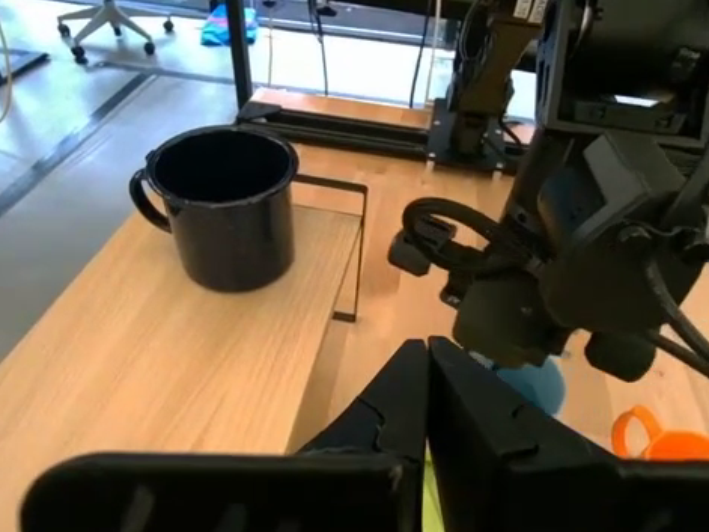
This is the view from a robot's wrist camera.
Q1. distance camera the spot at pixel column 8, row 42
Answer in feet. Just the number.
A1. 10

Q2. what is distance of the spot at pixel column 15, row 39 to the camera
Answer in feet. Just the number.
A2. 10

Q3. Say which is more distant from the camera: the spot at pixel column 213, row 158 or the spot at pixel column 511, row 472.
A3. spot at pixel column 213, row 158

